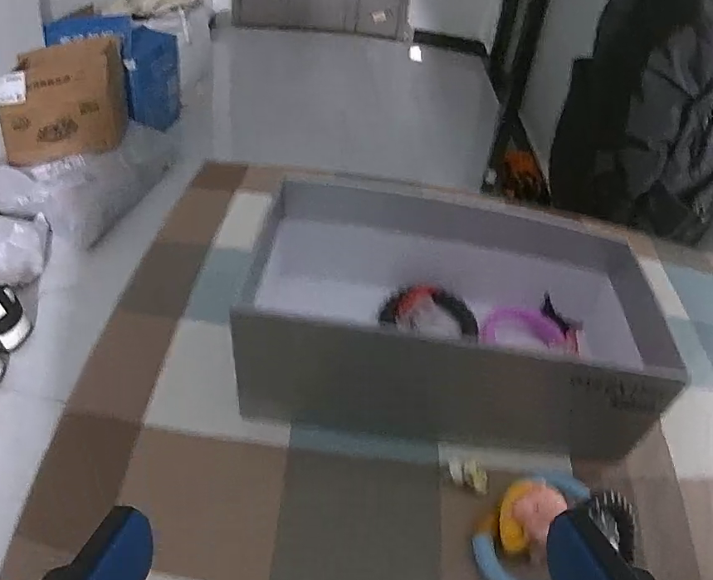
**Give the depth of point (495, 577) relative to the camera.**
The camera is 160 millimeters from point (495, 577).

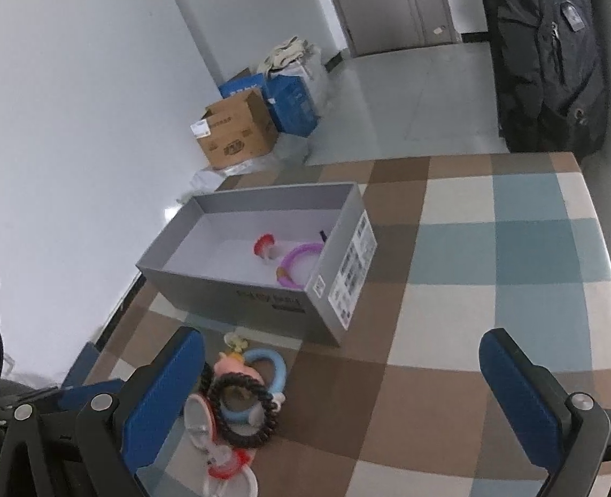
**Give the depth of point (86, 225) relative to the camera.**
The camera is 902 millimeters from point (86, 225).

